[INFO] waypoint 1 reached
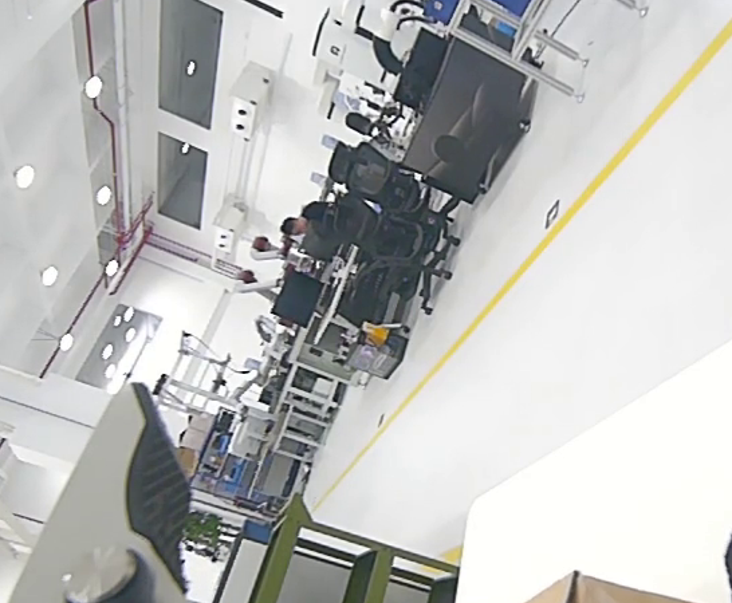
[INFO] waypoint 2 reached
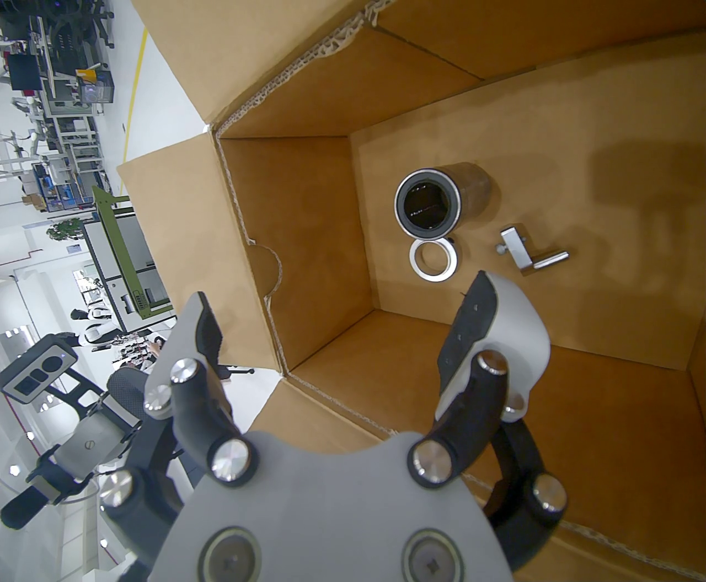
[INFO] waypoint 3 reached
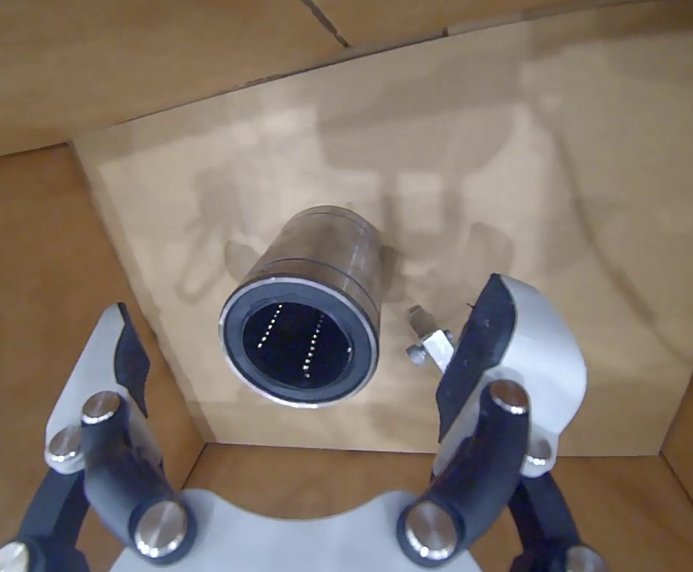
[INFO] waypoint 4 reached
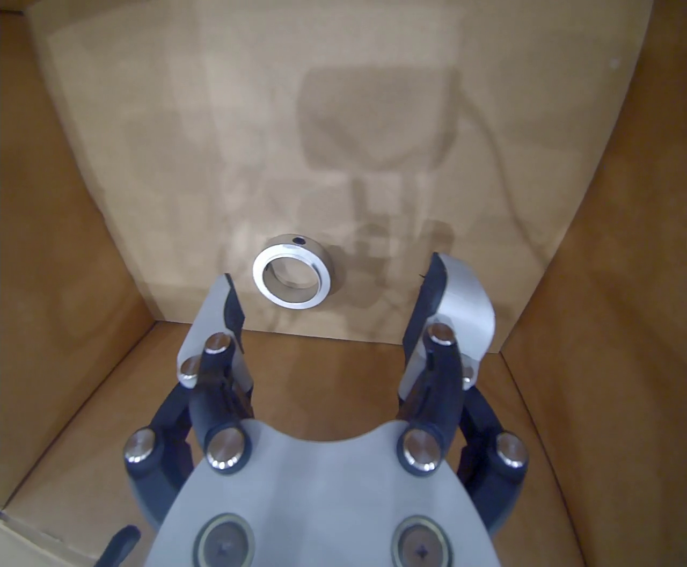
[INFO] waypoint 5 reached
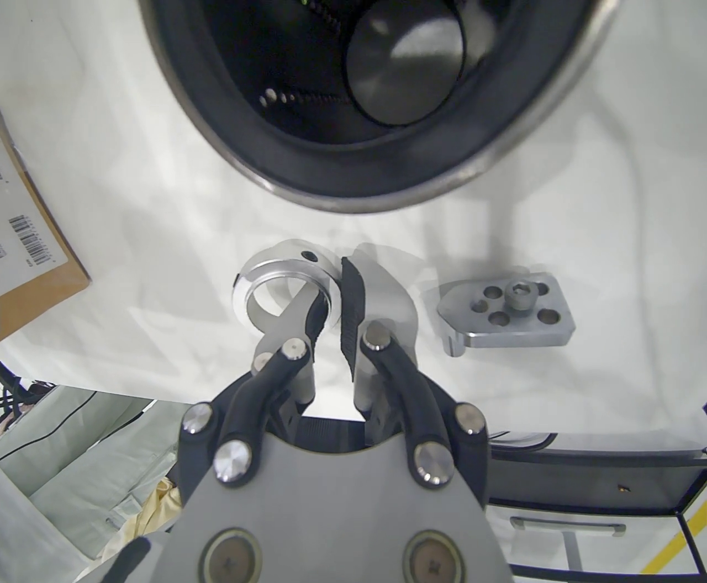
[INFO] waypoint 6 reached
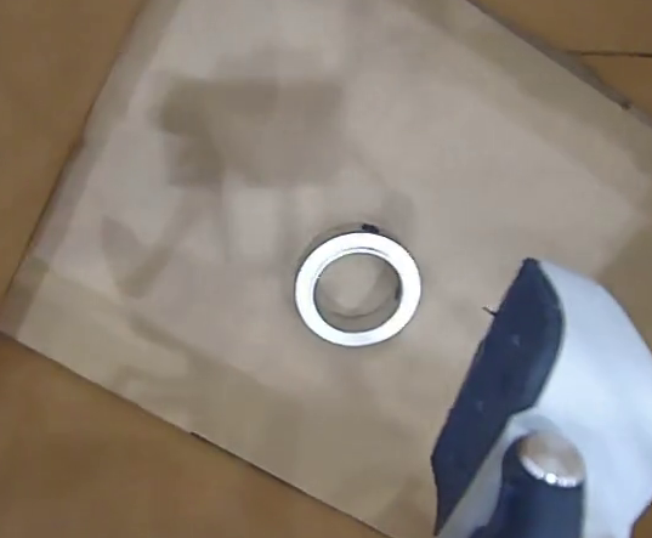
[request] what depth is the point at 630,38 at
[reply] 0.17 metres
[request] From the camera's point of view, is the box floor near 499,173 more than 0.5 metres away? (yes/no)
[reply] No
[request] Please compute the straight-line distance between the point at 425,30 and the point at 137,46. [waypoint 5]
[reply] 0.11 metres
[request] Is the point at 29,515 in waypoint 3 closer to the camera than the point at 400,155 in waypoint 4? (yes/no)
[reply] Yes
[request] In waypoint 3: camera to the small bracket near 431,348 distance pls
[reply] 0.15 metres
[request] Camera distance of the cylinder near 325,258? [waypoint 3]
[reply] 0.11 metres
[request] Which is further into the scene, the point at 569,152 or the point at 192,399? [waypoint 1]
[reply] The point at 192,399
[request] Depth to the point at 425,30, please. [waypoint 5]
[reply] 0.07 metres
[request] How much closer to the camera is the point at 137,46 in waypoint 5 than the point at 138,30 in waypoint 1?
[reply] 5.92 metres
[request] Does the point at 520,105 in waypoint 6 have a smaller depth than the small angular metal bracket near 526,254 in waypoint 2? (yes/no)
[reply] No
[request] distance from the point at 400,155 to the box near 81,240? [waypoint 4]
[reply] 0.20 metres
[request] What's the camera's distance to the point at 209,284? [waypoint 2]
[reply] 0.25 metres
